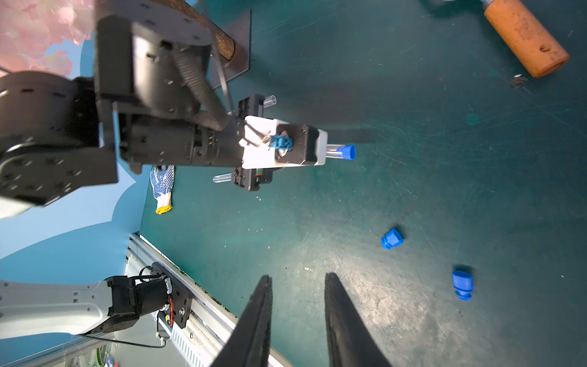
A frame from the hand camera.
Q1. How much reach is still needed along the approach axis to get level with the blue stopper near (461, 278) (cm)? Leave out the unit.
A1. 7.0

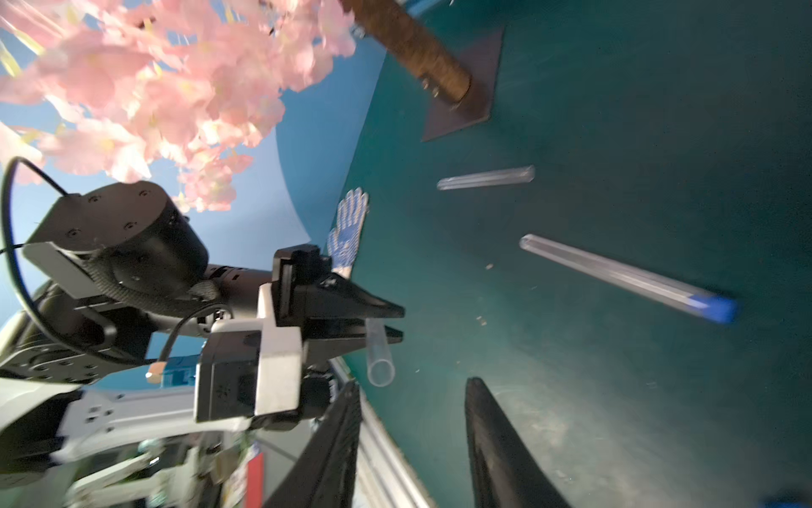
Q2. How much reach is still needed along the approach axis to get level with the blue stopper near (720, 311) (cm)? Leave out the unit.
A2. 9.2

